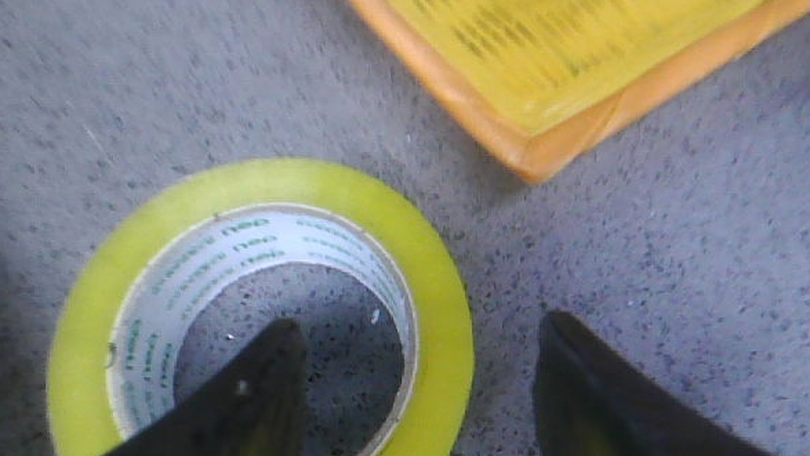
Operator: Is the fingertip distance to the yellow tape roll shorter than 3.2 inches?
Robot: No.
